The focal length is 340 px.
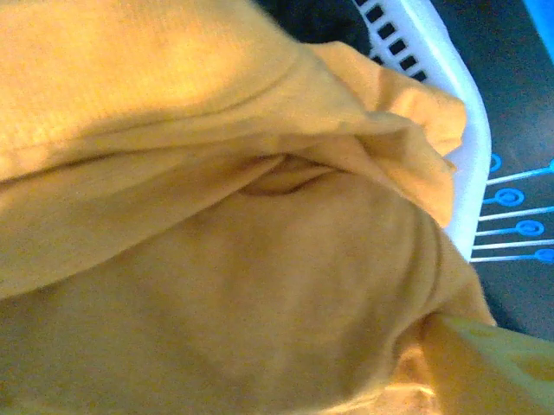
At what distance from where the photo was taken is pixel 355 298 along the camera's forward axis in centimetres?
8.8

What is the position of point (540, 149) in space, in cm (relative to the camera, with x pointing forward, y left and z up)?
(20.1, -15.9, 3.5)

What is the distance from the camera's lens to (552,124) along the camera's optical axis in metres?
0.19

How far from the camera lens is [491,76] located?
182 millimetres

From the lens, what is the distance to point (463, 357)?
7.0cm

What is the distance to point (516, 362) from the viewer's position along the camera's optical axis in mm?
68

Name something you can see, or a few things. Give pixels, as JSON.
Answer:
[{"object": "yellow t-shirt", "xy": [260, 259]}]

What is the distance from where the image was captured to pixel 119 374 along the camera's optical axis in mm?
61

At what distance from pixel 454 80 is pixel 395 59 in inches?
1.28

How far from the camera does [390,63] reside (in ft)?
0.59

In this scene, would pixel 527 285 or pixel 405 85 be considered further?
pixel 527 285

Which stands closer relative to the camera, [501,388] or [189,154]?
[501,388]

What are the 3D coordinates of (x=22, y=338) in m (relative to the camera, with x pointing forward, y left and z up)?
(0.060, 0.046, -0.024)

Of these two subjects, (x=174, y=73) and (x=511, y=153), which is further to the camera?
(x=511, y=153)

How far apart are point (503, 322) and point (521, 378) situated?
395mm

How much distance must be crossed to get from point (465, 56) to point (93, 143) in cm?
18.9

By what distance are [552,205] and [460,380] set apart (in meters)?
0.22

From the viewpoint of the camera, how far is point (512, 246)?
27.7 centimetres
